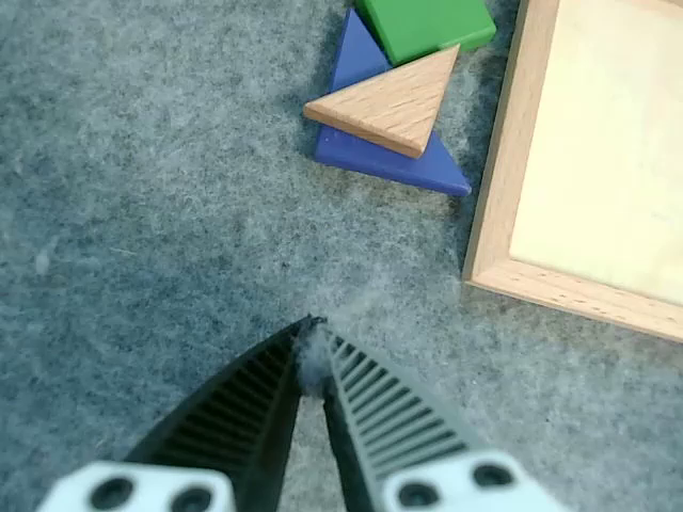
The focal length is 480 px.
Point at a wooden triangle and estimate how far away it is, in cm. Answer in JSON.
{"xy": [390, 109], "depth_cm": 13.2}
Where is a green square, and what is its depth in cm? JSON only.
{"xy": [413, 29], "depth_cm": 14.5}
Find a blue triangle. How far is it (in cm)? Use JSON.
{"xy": [359, 61], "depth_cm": 14.2}
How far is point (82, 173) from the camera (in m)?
0.139
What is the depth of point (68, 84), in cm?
14.2
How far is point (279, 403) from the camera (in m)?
0.097
